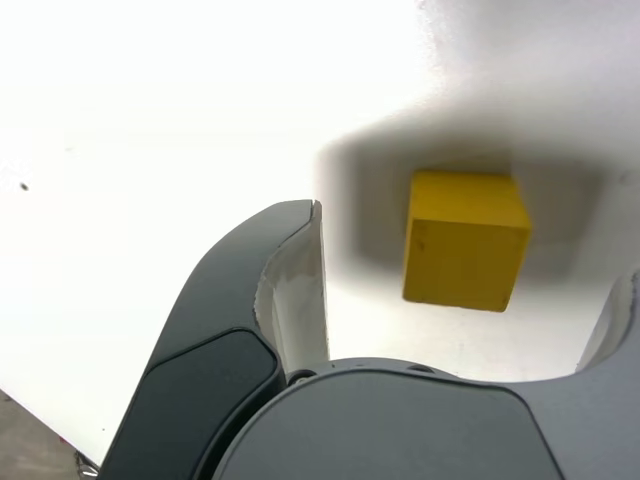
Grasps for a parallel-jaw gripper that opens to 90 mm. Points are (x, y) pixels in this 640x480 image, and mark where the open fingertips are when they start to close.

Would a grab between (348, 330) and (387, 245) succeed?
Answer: No

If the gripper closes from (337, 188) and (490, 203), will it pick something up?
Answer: No

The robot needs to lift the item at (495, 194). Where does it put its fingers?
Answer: [[381, 217], [533, 231]]

